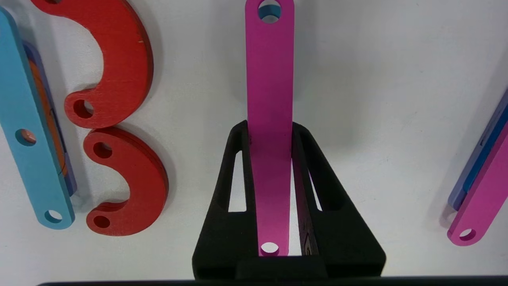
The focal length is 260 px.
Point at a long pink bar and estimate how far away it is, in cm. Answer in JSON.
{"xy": [270, 37], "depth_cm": 10.0}
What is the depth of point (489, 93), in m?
0.131
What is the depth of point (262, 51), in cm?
10.2
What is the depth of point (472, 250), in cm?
17.5
